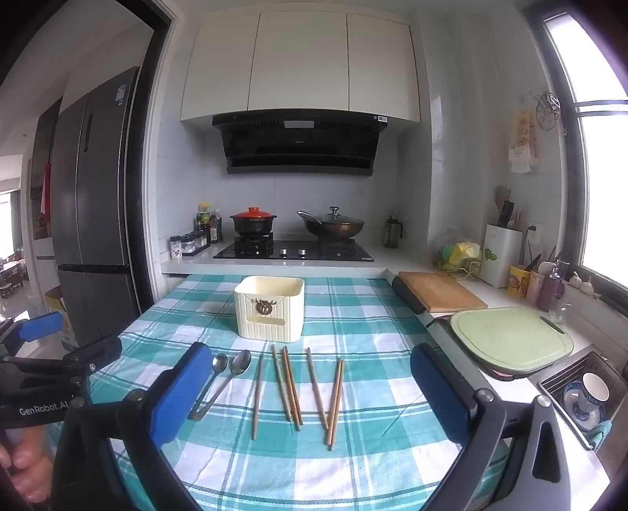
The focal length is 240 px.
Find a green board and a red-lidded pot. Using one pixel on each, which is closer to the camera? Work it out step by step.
Green board: pixel (511, 339), depth ≈ 41.5 cm
Red-lidded pot: pixel (254, 222), depth ≈ 117.8 cm
Compare the depths: 41.5 < 117.8
Closer to the camera: green board
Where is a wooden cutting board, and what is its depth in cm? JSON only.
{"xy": [439, 291], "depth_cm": 68.9}
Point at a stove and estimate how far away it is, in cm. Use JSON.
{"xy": [247, 247], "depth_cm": 120.7}
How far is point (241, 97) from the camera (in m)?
0.937
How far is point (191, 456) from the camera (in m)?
0.248
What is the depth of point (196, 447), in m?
0.266
